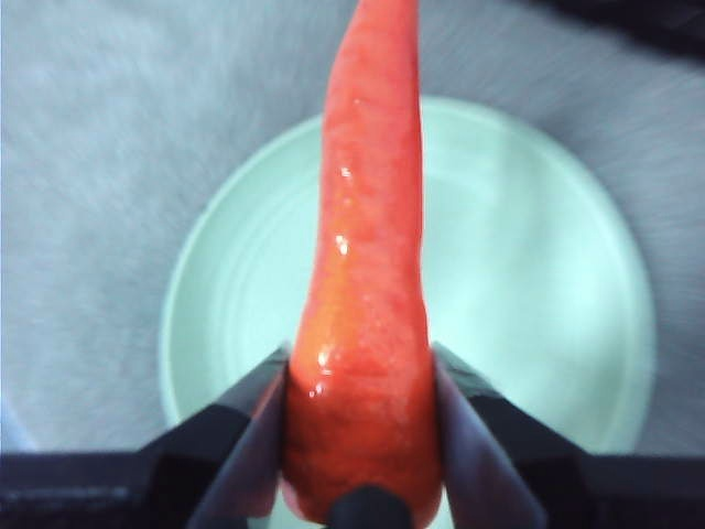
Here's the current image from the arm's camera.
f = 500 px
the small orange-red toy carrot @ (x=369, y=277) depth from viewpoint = 11.2 centimeters.
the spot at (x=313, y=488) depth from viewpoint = 10.1 centimeters.
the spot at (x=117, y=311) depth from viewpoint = 27.4 centimeters.
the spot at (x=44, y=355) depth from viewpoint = 27.8 centimeters.
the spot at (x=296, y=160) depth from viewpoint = 27.3 centimeters.
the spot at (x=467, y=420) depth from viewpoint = 9.9 centimeters.
